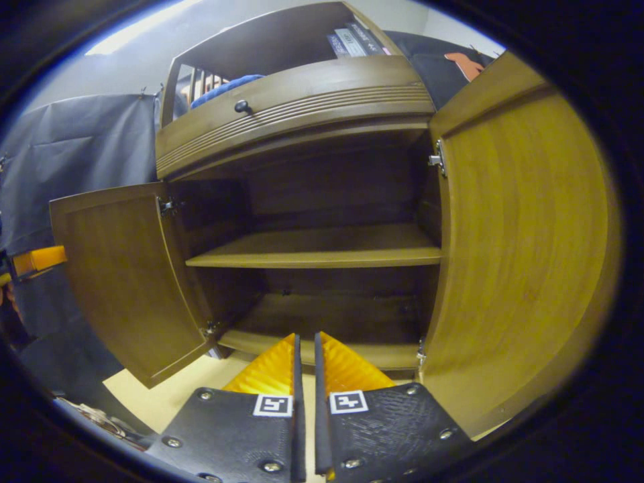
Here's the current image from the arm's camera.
**Say the depth of the surface at (386, 325).**
Roughly 470 mm

**Say the depth of the surface at (173, 145).**
Roughly 297 mm

**Say the depth of the surface at (141, 263).**
Roughly 277 mm

**Say the depth of the surface at (205, 94).**
Roughly 284 mm

**Say the depth of the surface at (457, 170).**
Roughly 177 mm

**Say the depth of the surface at (147, 245).**
Roughly 292 mm

